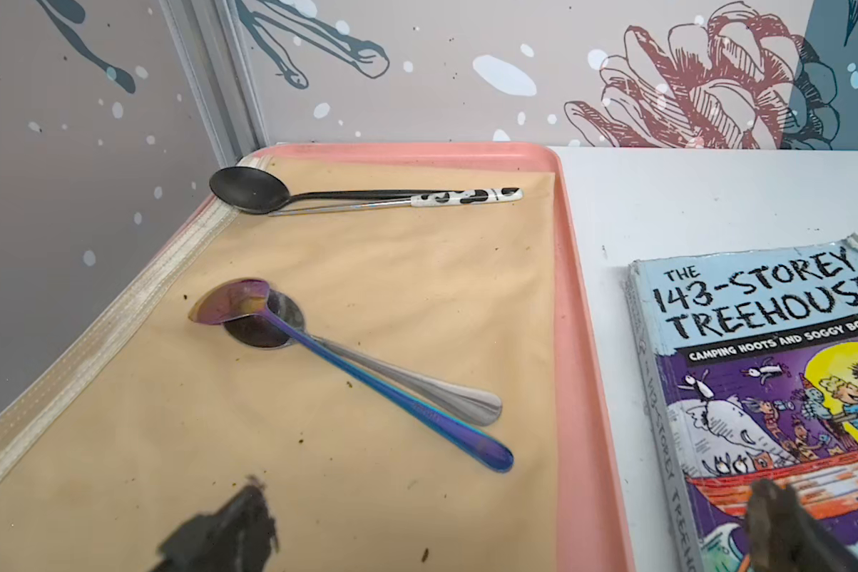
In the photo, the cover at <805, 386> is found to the right of the gripper.
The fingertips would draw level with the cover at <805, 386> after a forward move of 10.2 cm.
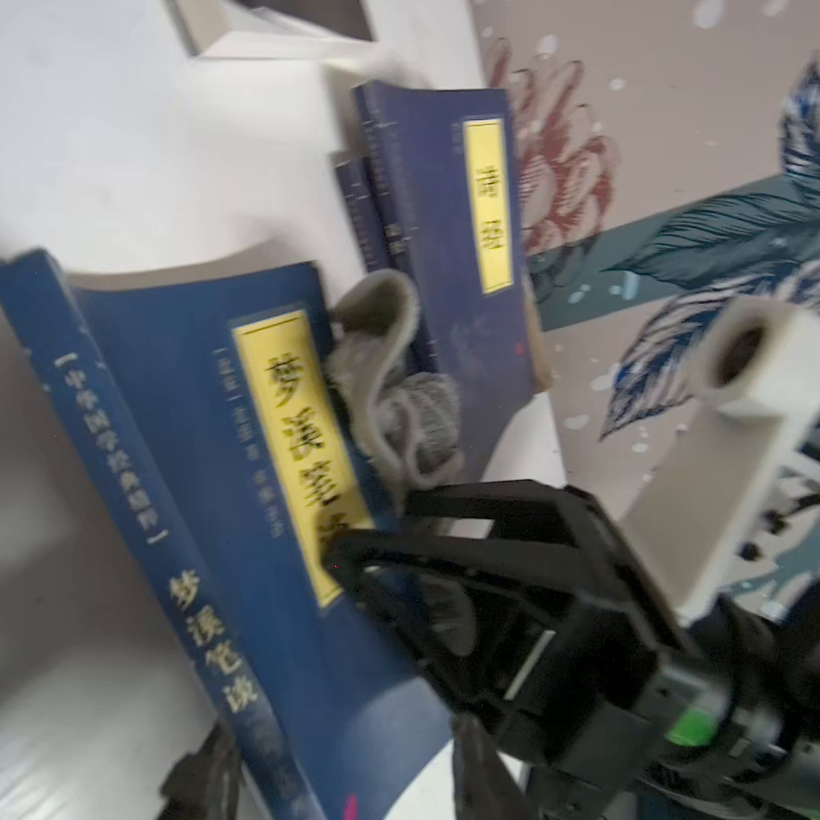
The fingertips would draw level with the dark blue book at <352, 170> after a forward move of 20.7 cm.
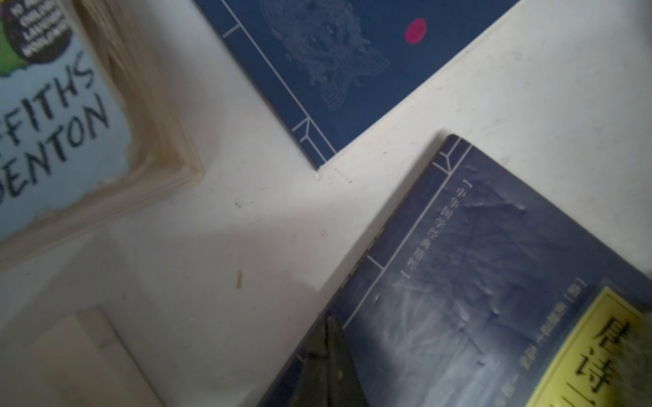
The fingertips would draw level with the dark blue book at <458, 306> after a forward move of 0.5 cm.
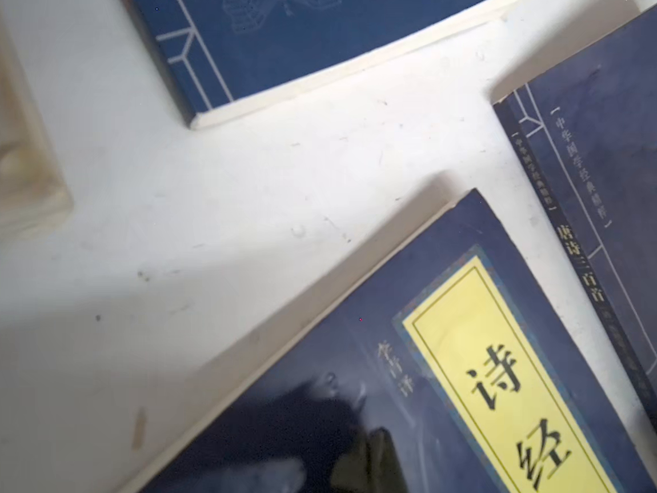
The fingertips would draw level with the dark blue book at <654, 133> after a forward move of 9.8 cm.
